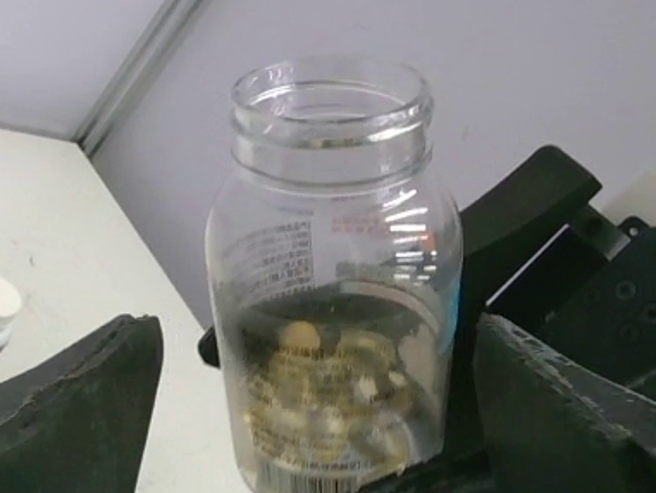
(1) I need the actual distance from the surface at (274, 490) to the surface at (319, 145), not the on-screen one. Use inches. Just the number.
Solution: 2.8
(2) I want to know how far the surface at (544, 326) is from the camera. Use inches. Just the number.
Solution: 7.7
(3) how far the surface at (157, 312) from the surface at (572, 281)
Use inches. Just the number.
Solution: 21.4
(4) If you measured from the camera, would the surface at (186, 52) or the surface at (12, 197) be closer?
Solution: surface at (12, 197)
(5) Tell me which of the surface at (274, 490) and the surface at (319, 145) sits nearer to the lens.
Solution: surface at (319, 145)
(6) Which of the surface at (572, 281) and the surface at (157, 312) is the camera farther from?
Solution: surface at (157, 312)
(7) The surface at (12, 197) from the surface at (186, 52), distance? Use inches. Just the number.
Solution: 10.9
